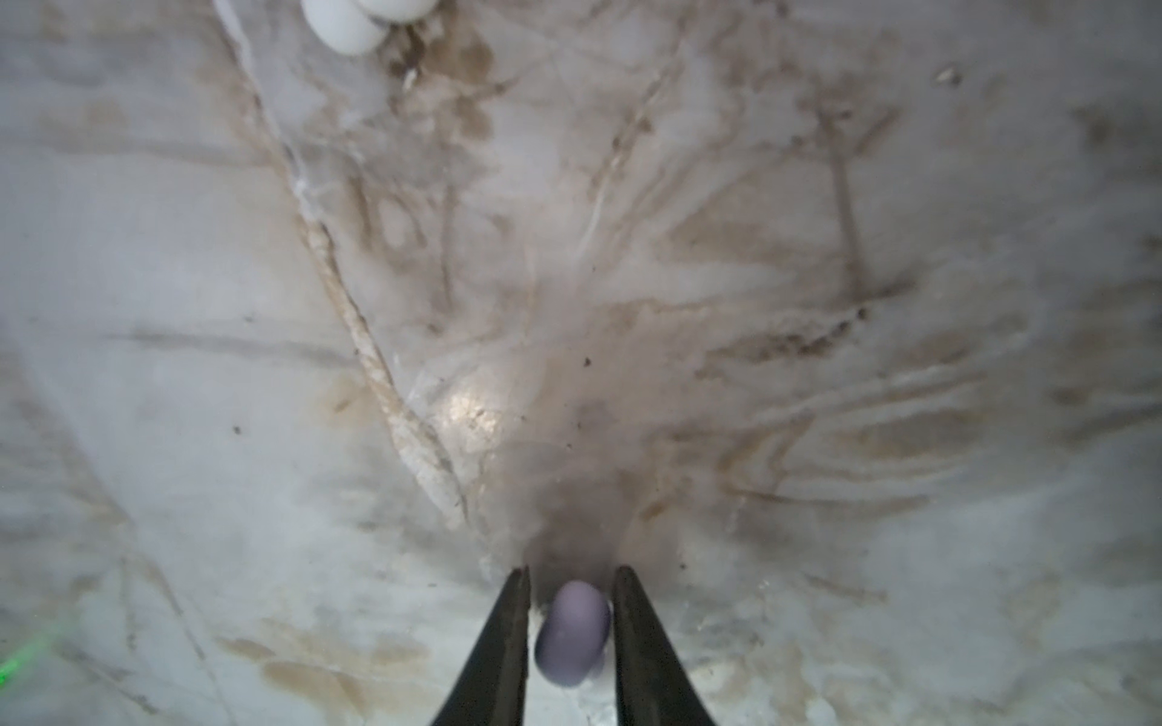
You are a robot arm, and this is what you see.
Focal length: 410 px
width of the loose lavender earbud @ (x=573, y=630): 1.5 cm.
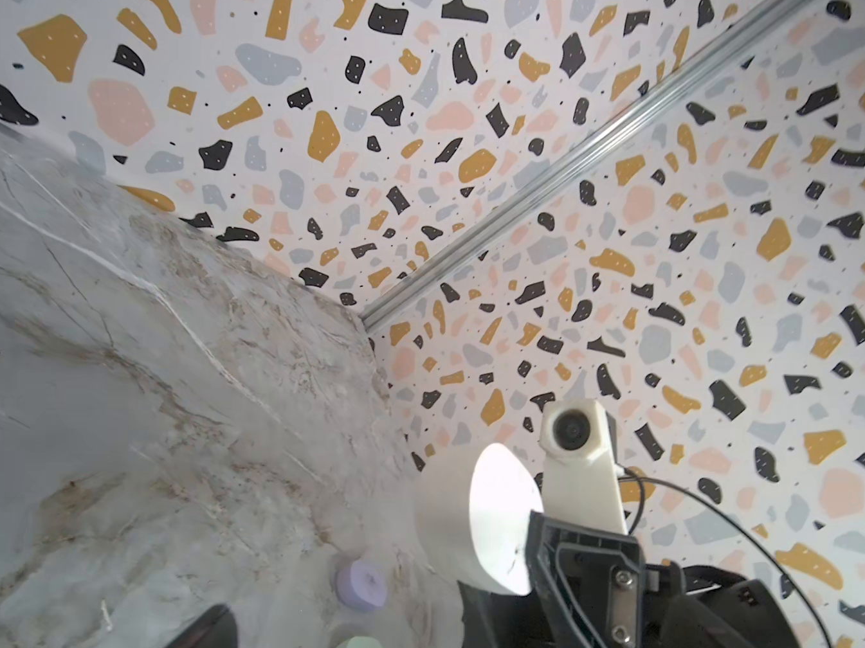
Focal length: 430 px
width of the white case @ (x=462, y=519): 3.9 cm.
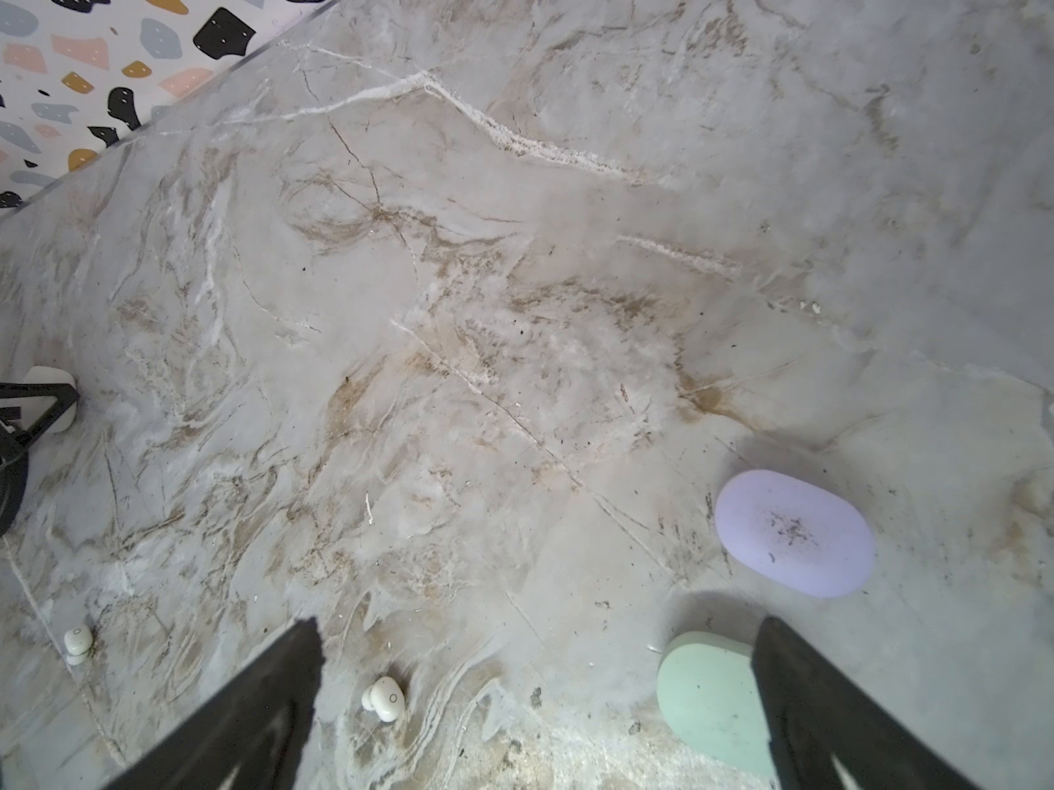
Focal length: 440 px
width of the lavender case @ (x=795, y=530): 4.0 cm.
